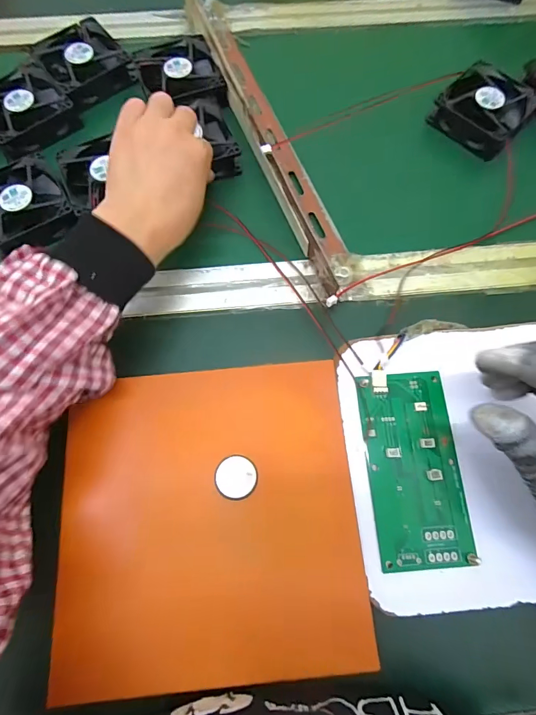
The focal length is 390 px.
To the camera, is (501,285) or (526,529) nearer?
(526,529)

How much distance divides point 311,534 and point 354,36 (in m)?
0.548

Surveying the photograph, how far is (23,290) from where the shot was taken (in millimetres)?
233

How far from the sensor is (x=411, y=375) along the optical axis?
29.8 centimetres

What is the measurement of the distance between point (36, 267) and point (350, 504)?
0.843 ft

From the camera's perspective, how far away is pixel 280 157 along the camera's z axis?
0.385 meters

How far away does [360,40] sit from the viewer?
1.535 ft

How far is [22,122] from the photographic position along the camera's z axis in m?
0.381

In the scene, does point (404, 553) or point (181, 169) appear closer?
point (404, 553)

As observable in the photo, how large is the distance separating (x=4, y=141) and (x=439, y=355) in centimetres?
44.1

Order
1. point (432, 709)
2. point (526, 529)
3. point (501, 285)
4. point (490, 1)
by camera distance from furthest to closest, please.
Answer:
point (490, 1)
point (501, 285)
point (526, 529)
point (432, 709)

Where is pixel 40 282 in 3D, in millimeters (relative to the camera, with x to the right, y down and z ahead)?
(-138, -45, 235)

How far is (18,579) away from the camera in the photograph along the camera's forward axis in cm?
20.7

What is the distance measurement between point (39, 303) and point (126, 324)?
116mm

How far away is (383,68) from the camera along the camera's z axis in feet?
1.623

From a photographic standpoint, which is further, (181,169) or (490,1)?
(490,1)

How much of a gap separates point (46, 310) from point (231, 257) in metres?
0.195

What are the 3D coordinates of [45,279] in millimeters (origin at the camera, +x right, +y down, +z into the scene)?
(-136, -48, 236)

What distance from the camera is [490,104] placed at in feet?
1.256

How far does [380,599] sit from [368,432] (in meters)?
0.109

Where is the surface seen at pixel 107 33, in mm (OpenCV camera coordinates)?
(-170, -345, 412)

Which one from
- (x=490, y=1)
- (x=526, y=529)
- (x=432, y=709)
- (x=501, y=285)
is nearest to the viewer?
(x=432, y=709)

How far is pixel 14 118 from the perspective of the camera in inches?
14.90
